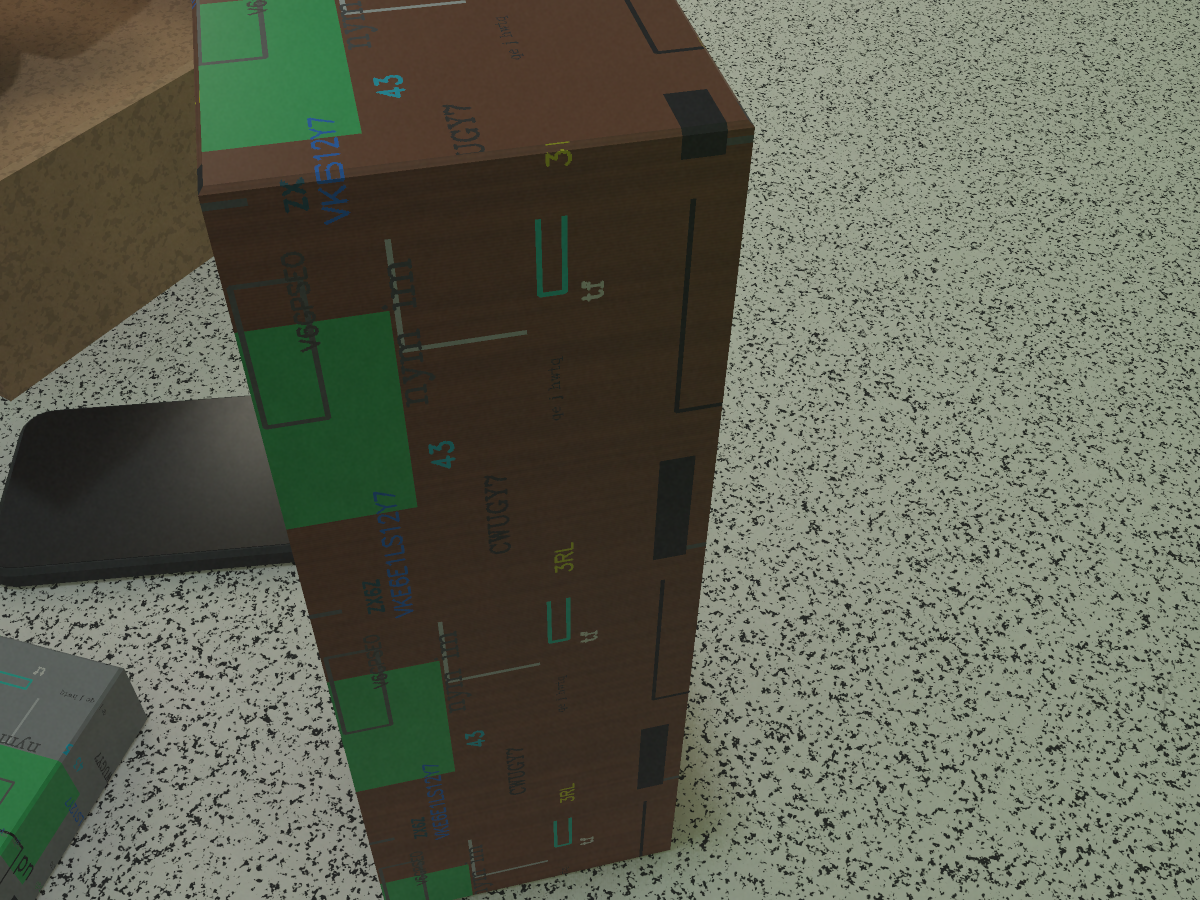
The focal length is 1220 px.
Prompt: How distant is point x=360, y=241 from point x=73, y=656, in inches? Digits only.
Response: 8.3

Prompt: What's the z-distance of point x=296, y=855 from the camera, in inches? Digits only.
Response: 12.3

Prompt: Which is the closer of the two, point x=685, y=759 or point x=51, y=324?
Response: point x=685, y=759

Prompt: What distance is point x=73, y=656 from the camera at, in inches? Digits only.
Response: 12.6

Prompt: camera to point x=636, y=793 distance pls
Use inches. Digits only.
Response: 11.3

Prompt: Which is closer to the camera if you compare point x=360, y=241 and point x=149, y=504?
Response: point x=360, y=241

